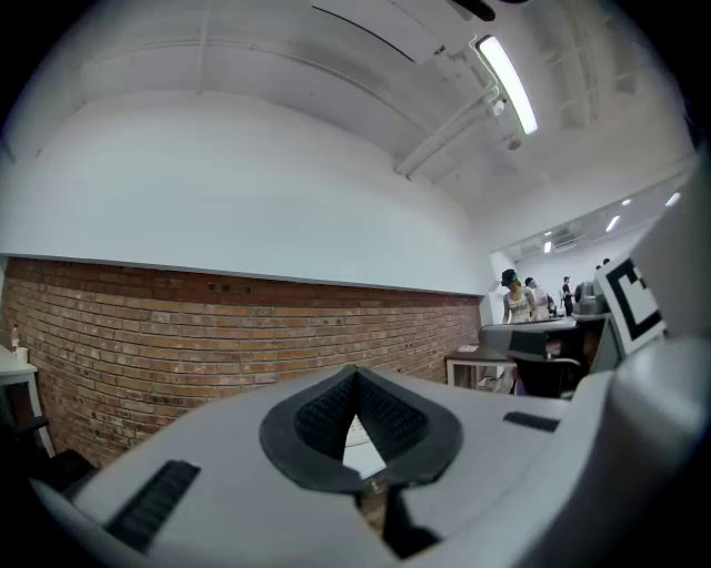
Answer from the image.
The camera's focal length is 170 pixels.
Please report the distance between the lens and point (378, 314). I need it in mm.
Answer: 1241mm, roughly.
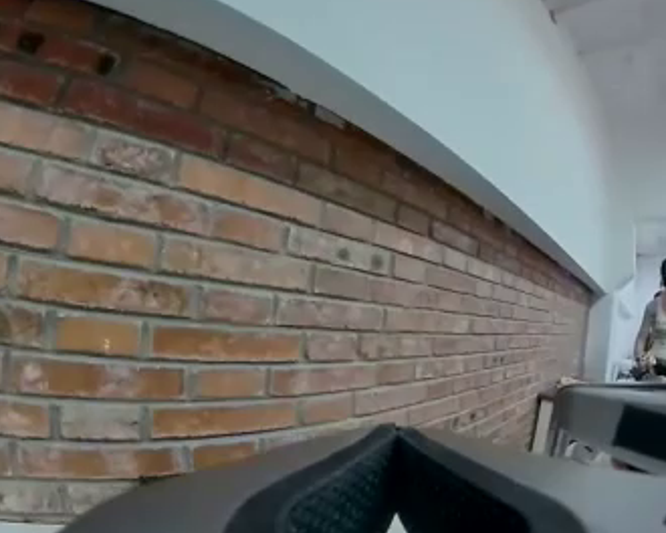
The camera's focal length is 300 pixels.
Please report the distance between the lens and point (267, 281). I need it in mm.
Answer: 490mm, roughly.
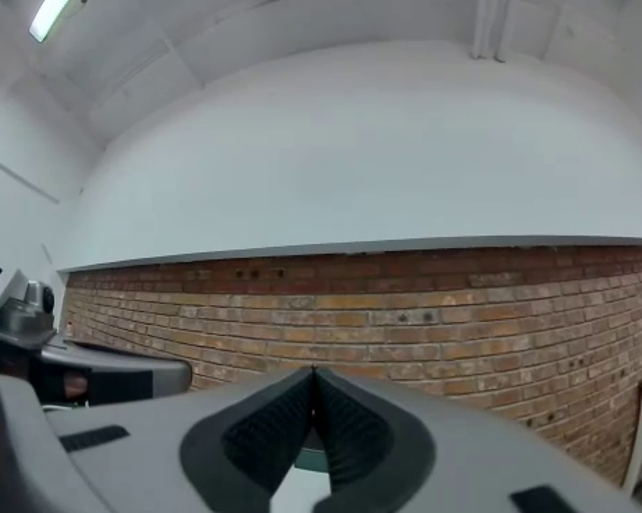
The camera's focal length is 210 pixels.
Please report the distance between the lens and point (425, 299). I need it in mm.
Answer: 677mm, roughly.
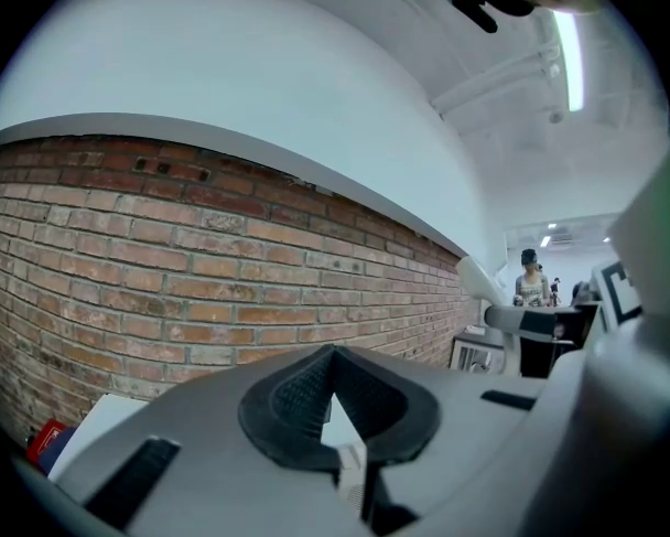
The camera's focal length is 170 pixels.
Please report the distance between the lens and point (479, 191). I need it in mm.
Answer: 1694mm, roughly.
